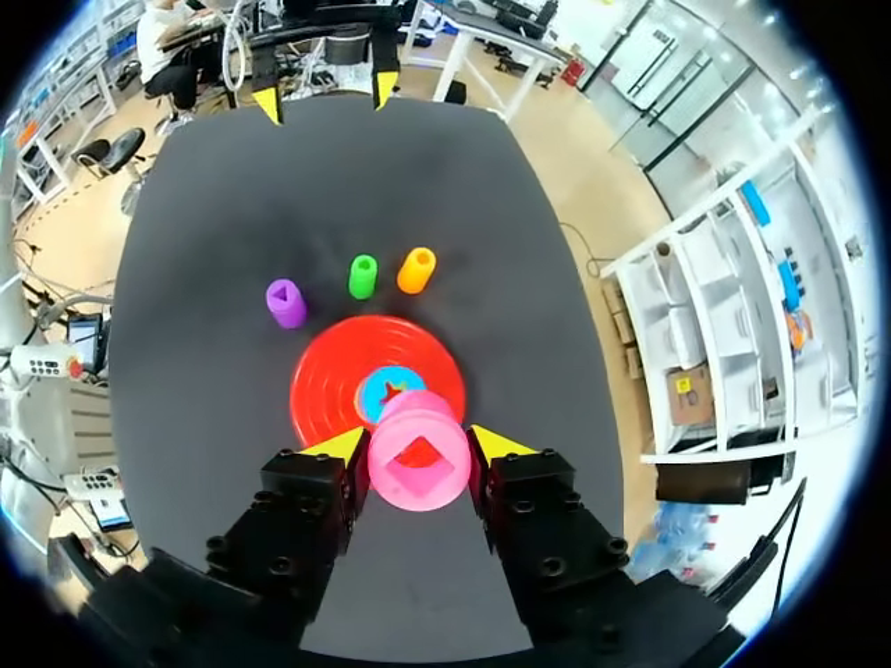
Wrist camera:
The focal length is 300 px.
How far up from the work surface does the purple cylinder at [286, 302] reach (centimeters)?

~5 centimeters

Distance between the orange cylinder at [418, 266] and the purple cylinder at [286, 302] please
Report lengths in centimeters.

~13 centimeters

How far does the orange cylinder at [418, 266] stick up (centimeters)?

~5 centimeters

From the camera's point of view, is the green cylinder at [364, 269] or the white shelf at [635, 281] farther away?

The white shelf

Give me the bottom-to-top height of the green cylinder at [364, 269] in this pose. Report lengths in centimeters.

~5 centimeters

